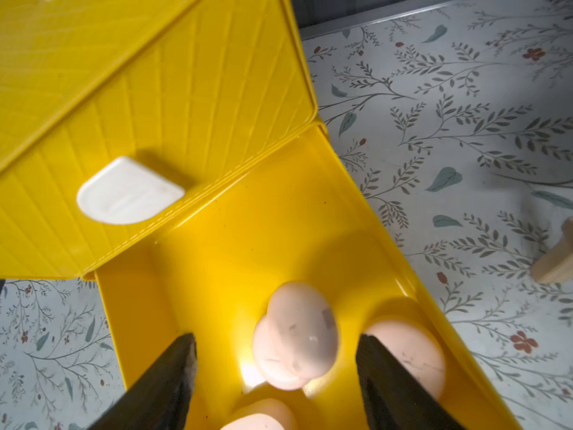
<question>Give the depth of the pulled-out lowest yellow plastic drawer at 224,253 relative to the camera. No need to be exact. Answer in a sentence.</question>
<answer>The pulled-out lowest yellow plastic drawer at 224,253 has a depth from the camera of 8 inches.</answer>
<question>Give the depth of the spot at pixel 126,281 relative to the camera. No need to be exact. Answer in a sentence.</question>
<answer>The spot at pixel 126,281 has a depth from the camera of 7 inches.</answer>
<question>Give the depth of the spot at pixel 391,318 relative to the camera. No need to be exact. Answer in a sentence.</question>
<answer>The spot at pixel 391,318 has a depth from the camera of 6 inches.</answer>
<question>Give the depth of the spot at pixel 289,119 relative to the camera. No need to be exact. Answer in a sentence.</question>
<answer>The spot at pixel 289,119 has a depth from the camera of 4 inches.</answer>
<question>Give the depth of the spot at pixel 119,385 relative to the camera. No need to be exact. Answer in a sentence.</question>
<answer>The spot at pixel 119,385 has a depth from the camera of 12 inches.</answer>
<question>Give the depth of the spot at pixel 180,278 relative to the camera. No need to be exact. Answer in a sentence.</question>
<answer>The spot at pixel 180,278 has a depth from the camera of 8 inches.</answer>
